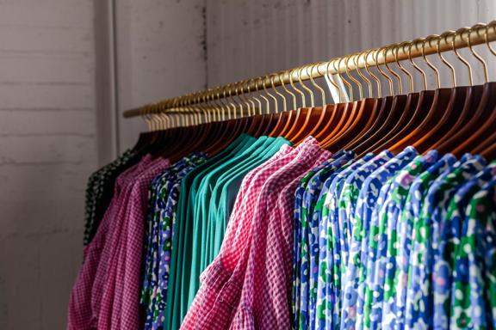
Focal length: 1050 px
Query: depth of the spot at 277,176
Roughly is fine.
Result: 205 centimeters
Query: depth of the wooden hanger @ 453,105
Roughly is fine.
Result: 187 centimeters
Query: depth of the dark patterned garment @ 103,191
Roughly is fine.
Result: 316 centimeters
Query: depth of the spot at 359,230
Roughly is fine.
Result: 181 centimeters
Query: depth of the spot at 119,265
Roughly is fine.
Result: 277 centimeters
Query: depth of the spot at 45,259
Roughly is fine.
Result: 402 centimeters
